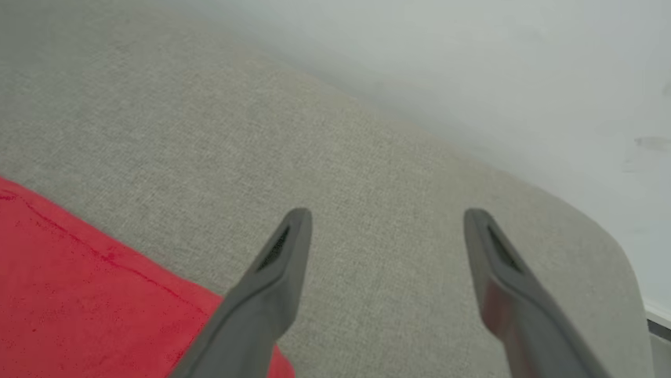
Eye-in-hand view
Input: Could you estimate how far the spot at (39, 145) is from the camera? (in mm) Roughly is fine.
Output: 265
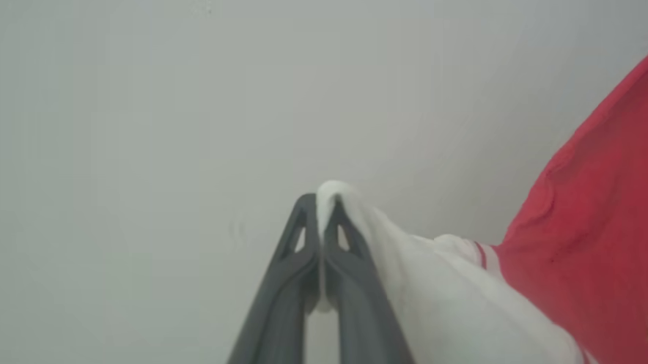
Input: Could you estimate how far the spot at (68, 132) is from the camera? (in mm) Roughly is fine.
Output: 381
